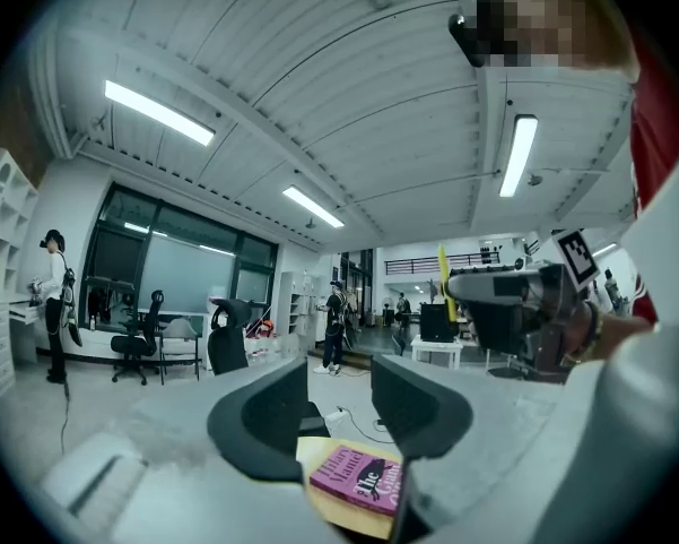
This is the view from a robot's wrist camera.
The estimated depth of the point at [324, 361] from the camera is 9 feet.
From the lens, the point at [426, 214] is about 9 feet away.
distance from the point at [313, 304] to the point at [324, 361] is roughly 5 feet
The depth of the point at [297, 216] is 11 feet.
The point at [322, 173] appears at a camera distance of 6 feet.
